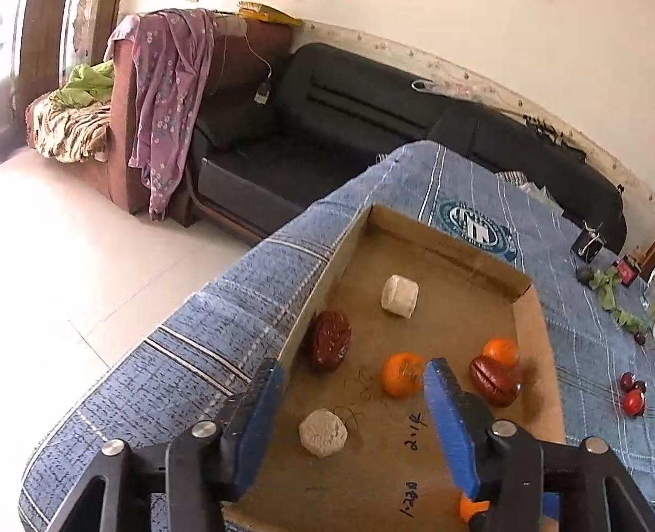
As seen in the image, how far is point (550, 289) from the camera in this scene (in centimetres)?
38.5

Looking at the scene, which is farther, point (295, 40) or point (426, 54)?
point (295, 40)

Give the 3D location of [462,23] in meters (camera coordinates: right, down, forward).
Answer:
(0.619, -1.193, 1.156)

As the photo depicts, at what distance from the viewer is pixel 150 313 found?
103.7 centimetres

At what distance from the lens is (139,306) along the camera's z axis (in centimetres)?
104.5

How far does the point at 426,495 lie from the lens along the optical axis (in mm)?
157

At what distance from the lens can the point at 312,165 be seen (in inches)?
51.54

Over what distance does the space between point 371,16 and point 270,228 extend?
1252mm

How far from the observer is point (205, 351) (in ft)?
0.639

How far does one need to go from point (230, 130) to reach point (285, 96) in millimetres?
394

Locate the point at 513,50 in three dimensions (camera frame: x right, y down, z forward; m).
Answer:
(0.851, -1.049, 1.114)

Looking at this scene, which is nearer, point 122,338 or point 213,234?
point 122,338

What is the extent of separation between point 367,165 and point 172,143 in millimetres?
847

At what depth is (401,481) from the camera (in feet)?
0.533

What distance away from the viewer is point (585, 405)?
239 mm

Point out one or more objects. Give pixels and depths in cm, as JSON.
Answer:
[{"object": "black sofa", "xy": [357, 104], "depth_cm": 135.6}]

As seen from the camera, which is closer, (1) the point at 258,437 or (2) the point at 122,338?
(1) the point at 258,437

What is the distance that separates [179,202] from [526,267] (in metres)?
1.353
